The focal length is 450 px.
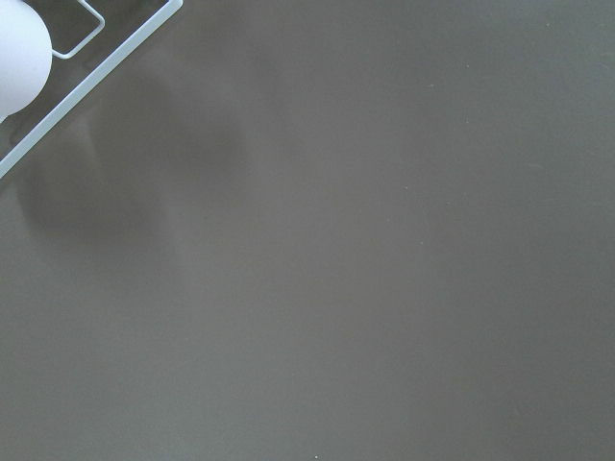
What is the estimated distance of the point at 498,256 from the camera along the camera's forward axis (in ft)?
1.130

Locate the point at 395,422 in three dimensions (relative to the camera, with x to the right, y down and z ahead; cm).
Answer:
(6.8, 14.8, 35.0)

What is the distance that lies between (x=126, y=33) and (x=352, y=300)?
0.274m

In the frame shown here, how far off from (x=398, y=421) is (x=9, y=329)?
319mm

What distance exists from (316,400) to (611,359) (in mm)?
230

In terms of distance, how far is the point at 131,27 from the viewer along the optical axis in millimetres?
349

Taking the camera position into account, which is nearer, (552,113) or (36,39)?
(36,39)

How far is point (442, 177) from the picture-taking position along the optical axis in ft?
1.131

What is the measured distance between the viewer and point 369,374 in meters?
0.350

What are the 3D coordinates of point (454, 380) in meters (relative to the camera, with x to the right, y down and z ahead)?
(0.114, 0.115, 0.348)

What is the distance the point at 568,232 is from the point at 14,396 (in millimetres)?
457

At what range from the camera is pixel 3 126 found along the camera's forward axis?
0.355 meters

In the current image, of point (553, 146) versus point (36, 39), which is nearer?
point (36, 39)

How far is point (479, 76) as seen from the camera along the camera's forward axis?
342 mm

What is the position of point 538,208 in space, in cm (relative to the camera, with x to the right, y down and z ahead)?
(17.7, -1.9, 34.3)

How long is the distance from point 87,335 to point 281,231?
0.576 ft

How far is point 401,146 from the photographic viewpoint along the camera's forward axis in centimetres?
34.5

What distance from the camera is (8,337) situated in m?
0.359

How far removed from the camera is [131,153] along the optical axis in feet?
1.157

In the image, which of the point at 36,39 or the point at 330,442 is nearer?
the point at 36,39

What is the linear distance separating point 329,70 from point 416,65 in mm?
67
